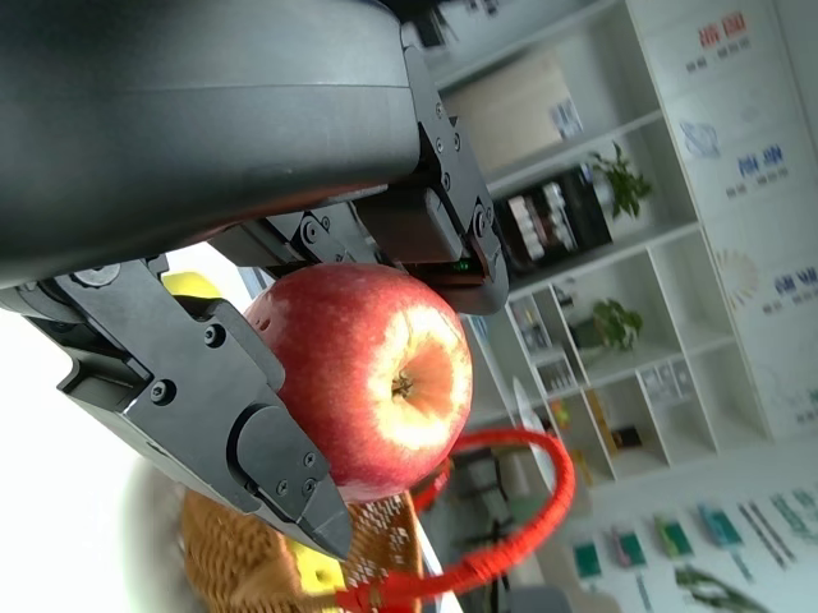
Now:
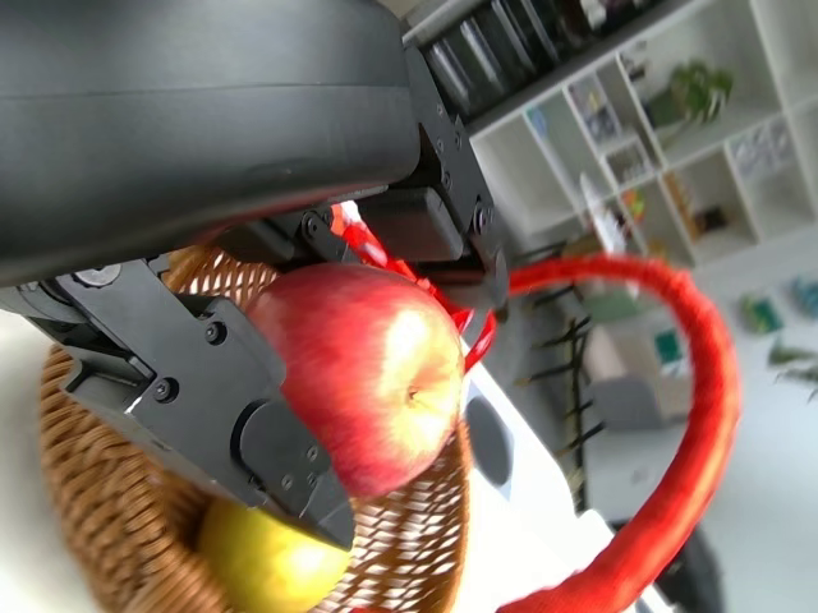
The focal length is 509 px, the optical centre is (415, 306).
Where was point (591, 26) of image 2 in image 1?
[531, 256]
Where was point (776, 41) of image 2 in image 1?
[674, 297]
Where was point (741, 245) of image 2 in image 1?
[653, 466]
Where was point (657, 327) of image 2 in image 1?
[578, 537]
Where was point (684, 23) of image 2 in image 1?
[604, 270]
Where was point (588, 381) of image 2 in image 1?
[507, 586]
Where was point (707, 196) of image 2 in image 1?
[623, 415]
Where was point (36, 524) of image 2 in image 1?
[147, 548]
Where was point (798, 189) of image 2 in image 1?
[698, 421]
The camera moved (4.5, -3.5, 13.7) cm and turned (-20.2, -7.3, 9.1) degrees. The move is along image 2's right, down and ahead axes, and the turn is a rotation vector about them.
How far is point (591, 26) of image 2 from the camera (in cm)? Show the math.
Same point in image 1: (531, 256)
Lens distortion: small
Corrected for the turn = (531, 256) rotated by (20.2, 7.3, -9.1) degrees = (593, 27)
Shift in x = 593 − 591 = 2 px, too small to triangulate
Depth by eye ≈ 302.6 cm
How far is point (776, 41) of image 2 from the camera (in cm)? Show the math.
Same point in image 1: (674, 297)
Lens distortion: small
Corrected for the turn = (674, 297) rotated by (20.2, 7.3, -9.1) degrees = (770, 44)
Shift in x = 770 − 776 = -6 px, too small to triangulate
Depth by eye ≈ 287.4 cm
